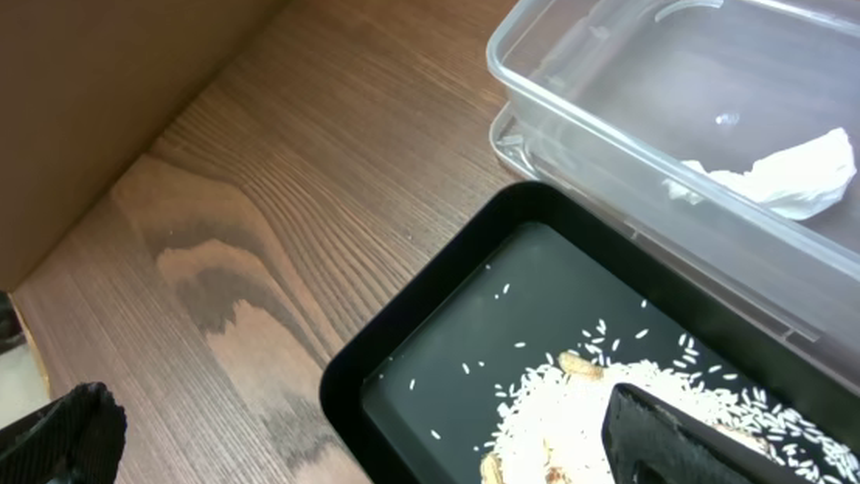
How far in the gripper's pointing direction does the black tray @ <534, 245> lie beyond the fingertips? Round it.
about 21 centimeters
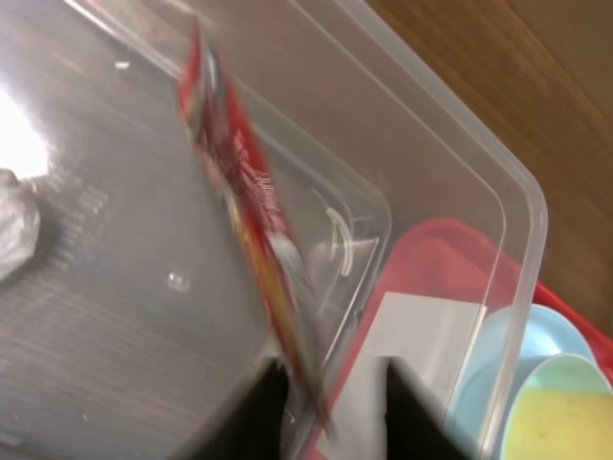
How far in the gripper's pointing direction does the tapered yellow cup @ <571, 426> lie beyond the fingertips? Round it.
about 8 centimeters
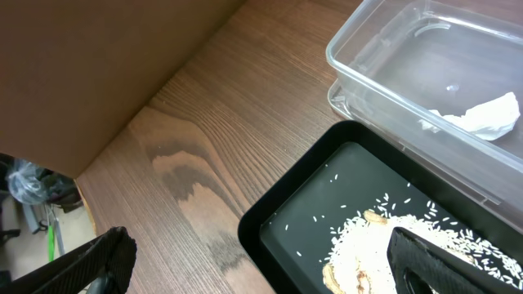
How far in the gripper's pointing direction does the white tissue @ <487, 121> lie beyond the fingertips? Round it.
about 16 centimeters
